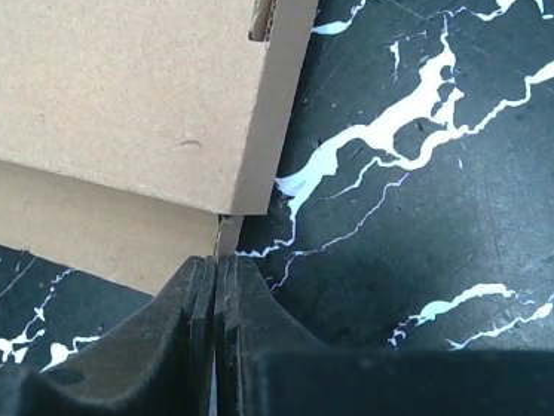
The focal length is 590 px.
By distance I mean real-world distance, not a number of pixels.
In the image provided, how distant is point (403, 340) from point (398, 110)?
0.214 feet

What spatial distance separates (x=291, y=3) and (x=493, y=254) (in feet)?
0.280

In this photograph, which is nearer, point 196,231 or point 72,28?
point 72,28

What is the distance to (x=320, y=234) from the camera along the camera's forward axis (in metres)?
0.173

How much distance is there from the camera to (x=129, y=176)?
140 mm

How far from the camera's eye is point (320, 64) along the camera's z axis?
0.176m

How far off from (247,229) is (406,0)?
82mm

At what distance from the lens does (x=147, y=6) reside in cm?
14.1

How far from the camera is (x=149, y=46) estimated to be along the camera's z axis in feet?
0.461

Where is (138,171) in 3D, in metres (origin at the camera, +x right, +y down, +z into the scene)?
(-0.033, -0.009, 0.140)

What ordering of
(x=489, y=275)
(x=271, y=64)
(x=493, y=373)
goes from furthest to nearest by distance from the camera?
(x=489, y=275) → (x=271, y=64) → (x=493, y=373)

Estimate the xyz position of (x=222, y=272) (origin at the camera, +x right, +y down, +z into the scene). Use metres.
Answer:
(-0.013, 0.015, 0.136)

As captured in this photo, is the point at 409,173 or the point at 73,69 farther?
the point at 409,173

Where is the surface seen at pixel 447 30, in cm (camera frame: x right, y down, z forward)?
(4.8, -5.1, 16.8)

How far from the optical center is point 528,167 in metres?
0.160

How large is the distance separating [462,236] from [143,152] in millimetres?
89

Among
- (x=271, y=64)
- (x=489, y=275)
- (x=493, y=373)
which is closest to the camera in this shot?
(x=493, y=373)

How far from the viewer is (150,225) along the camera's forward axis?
0.573ft

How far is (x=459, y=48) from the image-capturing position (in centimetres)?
16.7

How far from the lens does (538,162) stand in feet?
0.524

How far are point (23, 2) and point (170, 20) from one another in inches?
1.71

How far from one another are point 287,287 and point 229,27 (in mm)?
77

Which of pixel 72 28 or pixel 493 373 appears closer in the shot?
pixel 493 373
